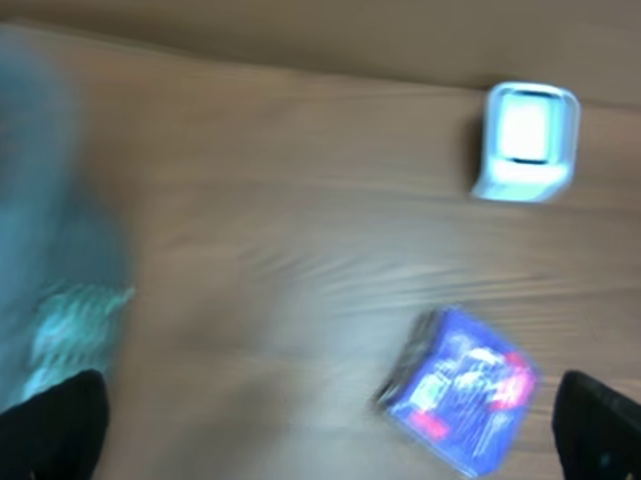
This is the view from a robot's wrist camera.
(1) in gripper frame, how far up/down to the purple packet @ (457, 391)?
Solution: You'd move 252 mm down.
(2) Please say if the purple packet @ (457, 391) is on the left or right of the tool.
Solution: Right, as far as I can tell.
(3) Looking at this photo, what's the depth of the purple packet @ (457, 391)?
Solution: It's 432 mm away.
